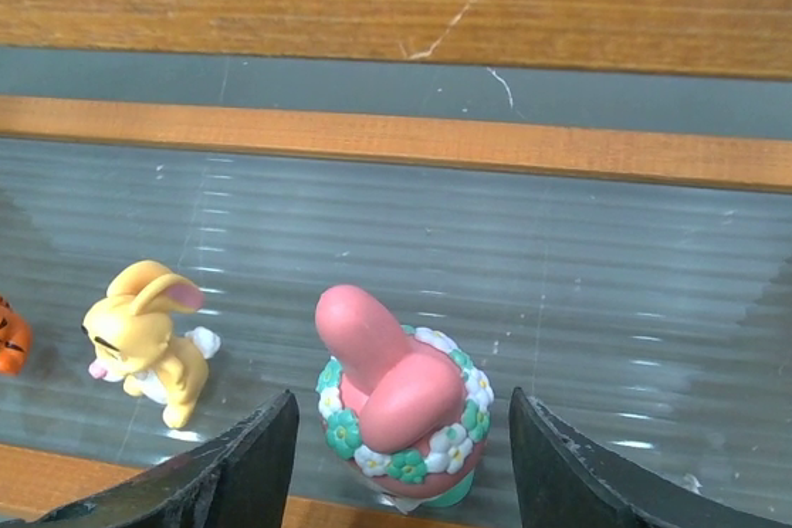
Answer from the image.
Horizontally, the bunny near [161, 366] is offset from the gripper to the left.
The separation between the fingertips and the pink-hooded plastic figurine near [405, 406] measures 1.3 inches.
